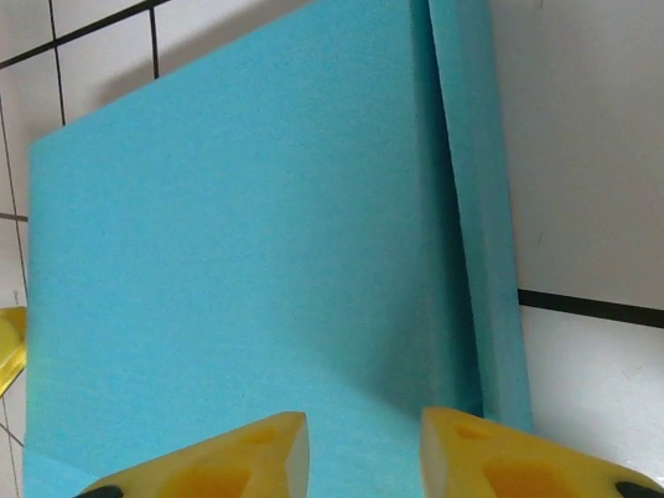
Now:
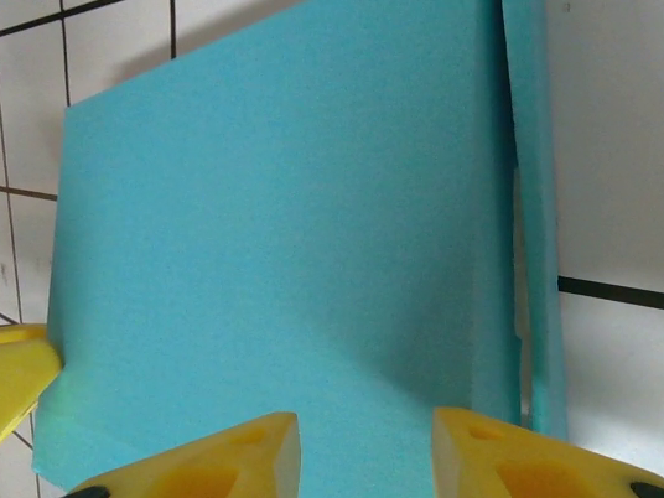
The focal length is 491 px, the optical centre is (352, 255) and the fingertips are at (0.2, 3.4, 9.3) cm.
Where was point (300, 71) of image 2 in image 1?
[267, 94]
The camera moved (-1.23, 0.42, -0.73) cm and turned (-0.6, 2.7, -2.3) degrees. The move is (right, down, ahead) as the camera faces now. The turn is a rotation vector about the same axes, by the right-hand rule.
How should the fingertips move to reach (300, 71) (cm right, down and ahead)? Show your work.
Match in image 1: (267, 94)
Lens distortion: small
Without the rotation = (267, 94) rotated by (0.6, -2.7, 2.3) degrees = (249, 83)
Disparity in x = 249 - 300 = -51 px
Pixels from centre = 249 - 352 = -103 px
Depth = (focal length * move right - pixels from centre * move ahead) / disparity = (491 * (-1.23) - (-103) * (-0.73)) / (-51) = (-603.93 - 75.19) / (-51) = -679.12 / (-51) = 13.3 cm
Right of the camera = (x - centre x) * depth / focal length = (300 - 352) * 13.3 / 491 = -1.4 cm
Down from the camera = (y - centre y) * depth / focal length = (71 - 255) * 13.3 / 491 = -5.0 cm
Offset = (right, down, depth) - fingertips = (-1.4, -5.0, 13.3) - (0.2, 3.4, 9.3) = (-1.6, -8.4, 4.0) cm
Would closing now pinch that exact spot? no
